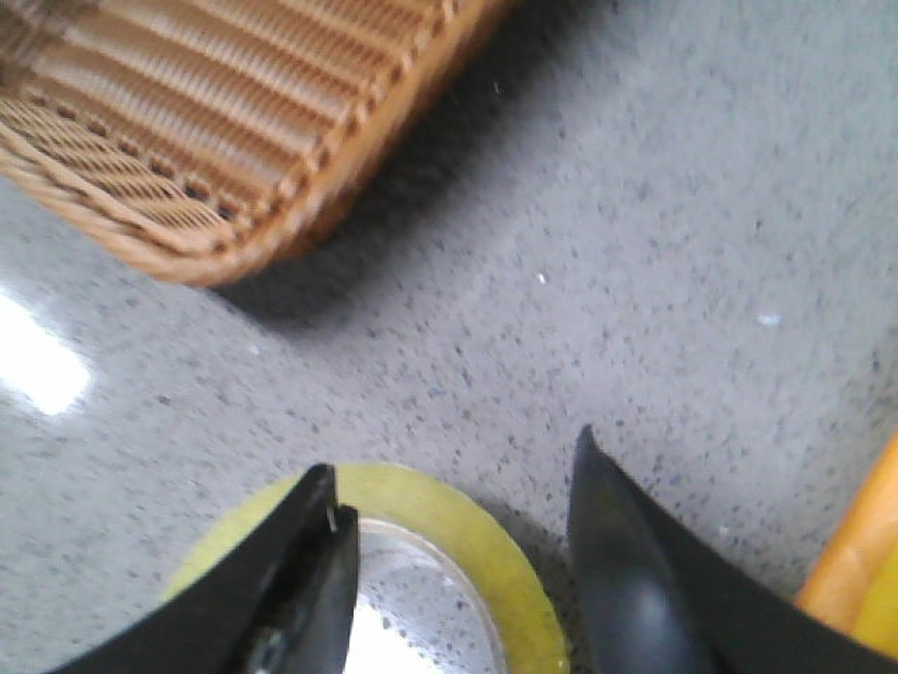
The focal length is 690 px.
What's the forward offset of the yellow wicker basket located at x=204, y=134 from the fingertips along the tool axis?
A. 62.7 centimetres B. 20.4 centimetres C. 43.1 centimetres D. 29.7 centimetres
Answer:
B
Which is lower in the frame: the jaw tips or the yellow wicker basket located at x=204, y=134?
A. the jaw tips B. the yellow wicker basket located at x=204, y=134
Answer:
A
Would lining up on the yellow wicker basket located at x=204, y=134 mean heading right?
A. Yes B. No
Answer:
B
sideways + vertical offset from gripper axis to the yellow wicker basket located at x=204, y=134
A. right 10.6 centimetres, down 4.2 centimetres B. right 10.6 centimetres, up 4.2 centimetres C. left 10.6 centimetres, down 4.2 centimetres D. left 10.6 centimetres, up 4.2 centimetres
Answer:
D
